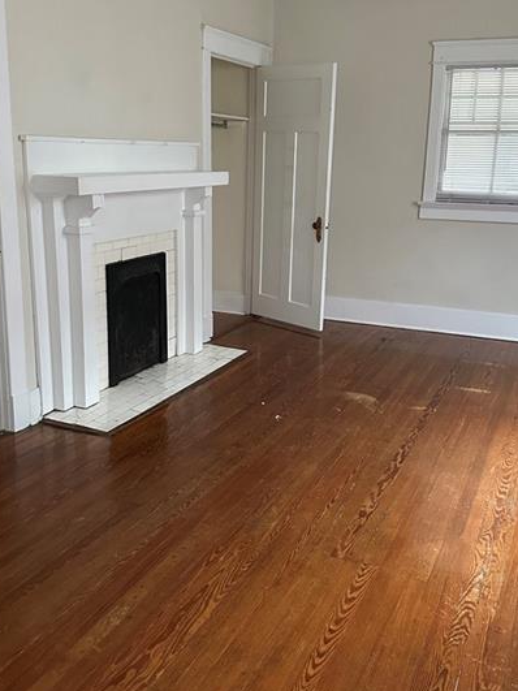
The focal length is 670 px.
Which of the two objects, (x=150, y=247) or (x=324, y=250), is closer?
(x=150, y=247)

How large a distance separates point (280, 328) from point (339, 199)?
1.20m

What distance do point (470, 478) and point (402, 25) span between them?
3.66 meters

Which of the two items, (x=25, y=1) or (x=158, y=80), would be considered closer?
(x=25, y=1)

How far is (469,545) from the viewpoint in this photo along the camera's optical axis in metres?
2.56

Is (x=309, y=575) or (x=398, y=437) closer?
(x=309, y=575)

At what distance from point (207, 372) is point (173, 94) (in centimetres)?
184

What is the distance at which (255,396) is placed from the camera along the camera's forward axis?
4.03 metres

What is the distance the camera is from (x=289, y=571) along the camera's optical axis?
2.41 metres

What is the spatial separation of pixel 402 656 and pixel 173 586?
2.55ft

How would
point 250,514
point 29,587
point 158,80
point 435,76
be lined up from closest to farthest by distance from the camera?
point 29,587, point 250,514, point 158,80, point 435,76

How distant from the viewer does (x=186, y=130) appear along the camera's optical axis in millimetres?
4558

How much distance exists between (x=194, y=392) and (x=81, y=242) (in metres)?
1.13

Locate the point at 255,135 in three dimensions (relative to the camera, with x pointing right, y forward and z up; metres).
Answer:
(-0.03, 5.42, 1.71)

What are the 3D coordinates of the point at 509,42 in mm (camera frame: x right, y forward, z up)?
(1821, 4757, 2203)

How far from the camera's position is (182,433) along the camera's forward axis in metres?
3.50

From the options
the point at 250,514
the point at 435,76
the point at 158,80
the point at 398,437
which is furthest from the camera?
the point at 435,76

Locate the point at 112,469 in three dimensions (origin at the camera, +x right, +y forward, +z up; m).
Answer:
(-0.67, 3.12, -0.56)

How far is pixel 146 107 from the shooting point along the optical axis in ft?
13.5

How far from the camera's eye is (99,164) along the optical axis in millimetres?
3742

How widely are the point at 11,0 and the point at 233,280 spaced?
3.13 metres

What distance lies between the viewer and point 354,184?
5514mm

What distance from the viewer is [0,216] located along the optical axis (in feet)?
10.5
